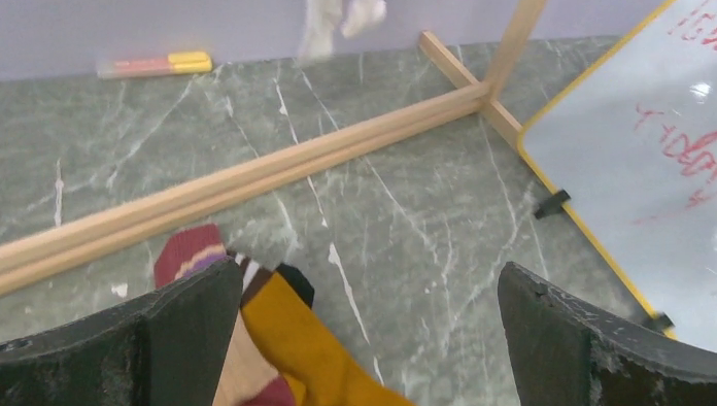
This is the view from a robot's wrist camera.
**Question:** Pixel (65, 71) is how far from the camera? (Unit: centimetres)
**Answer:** 50 cm

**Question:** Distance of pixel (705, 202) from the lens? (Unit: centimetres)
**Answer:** 38 cm

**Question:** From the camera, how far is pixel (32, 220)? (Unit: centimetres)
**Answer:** 40 cm

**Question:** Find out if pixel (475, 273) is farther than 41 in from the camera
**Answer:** no

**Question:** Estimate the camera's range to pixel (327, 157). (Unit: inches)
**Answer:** 18 in

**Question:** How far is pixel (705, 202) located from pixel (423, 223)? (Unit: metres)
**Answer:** 0.26 m

